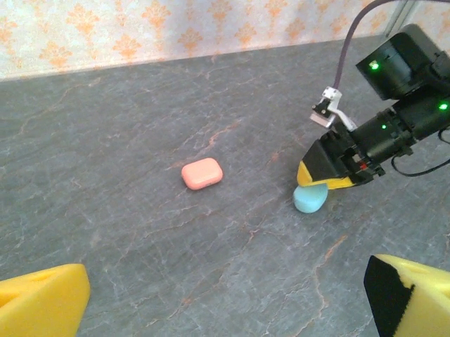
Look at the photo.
Suppose the teal case at (310, 200) and a cup placed at the exact middle of the image trade positions. Which way does the cup travel, left or right? Right
If this photo were printed as a transparency, would the teal case at (310, 200) appear on the left or right when viewed face-down? Left
